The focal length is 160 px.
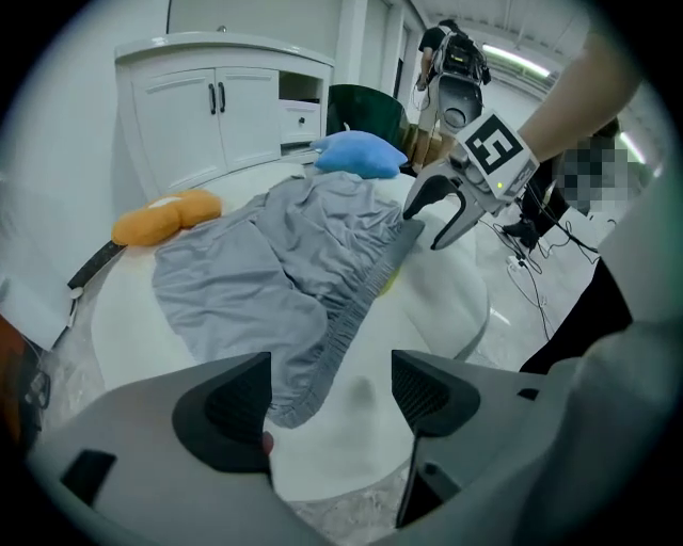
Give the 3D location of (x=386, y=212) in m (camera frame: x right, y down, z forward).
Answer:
(0.085, -0.112, 0.271)

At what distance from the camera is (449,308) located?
205 mm

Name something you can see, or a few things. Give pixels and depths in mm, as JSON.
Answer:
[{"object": "waistband", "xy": [342, 321], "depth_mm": 169}]

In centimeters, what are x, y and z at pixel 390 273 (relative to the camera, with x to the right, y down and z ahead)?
(6.9, -0.2, 21.6)

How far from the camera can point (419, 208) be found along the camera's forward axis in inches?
9.82

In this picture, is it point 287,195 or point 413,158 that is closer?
point 287,195

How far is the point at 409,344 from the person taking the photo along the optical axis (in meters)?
0.17

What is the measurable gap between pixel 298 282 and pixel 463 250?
12.56 inches

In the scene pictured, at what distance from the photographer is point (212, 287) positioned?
0.15 m

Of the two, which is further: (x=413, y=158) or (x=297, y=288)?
(x=413, y=158)

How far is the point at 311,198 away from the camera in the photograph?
0.810ft

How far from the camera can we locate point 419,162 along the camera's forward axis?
5.602 ft

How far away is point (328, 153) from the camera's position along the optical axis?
41.0 centimetres

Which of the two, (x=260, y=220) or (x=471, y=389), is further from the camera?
(x=260, y=220)

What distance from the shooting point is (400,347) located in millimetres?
166

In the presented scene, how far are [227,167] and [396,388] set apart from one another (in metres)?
0.85

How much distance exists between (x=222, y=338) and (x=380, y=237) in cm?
23.1

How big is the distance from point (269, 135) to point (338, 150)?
18.30 inches
